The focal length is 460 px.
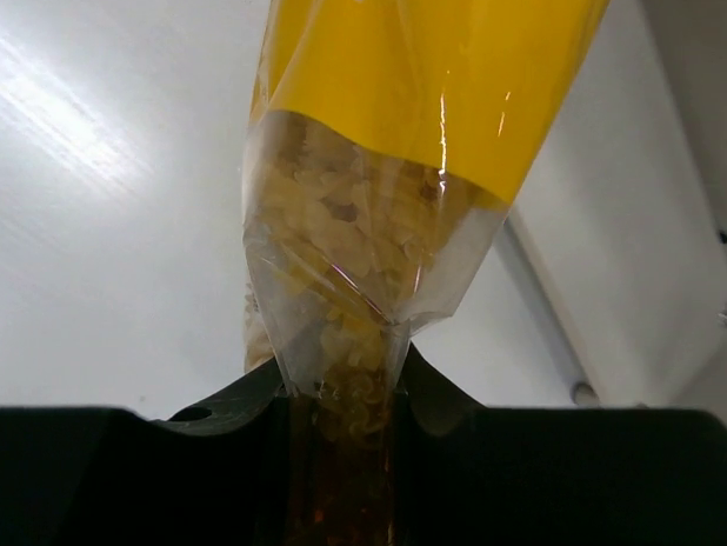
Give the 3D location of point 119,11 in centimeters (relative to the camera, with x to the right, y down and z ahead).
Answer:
(-15.7, -16.8, 29.5)

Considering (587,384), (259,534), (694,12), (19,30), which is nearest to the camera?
(259,534)

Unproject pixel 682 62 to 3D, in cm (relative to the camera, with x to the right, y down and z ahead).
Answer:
(28.8, -18.9, 40.4)

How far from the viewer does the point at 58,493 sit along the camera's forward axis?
1.20 inches

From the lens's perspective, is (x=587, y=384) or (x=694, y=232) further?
(x=587, y=384)

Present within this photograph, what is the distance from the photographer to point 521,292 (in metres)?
0.45

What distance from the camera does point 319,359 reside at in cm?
9.8

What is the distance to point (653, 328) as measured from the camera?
43.2cm

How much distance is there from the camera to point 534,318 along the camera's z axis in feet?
1.50

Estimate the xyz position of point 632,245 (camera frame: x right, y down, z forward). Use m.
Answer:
(0.243, -0.025, 0.410)

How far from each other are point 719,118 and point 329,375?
0.49 m

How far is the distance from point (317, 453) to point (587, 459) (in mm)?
67

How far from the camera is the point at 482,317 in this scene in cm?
43.2

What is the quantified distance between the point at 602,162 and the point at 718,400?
11.96 inches

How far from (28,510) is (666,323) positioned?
0.52 m

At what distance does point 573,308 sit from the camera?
15.61 inches

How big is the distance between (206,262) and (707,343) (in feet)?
1.62

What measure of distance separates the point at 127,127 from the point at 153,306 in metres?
0.12

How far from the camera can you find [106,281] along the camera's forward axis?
1.017ft

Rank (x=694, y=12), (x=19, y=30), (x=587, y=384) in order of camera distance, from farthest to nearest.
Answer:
1. (x=587, y=384)
2. (x=694, y=12)
3. (x=19, y=30)

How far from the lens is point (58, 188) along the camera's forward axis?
0.29m

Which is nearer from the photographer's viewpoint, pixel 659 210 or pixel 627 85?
pixel 627 85
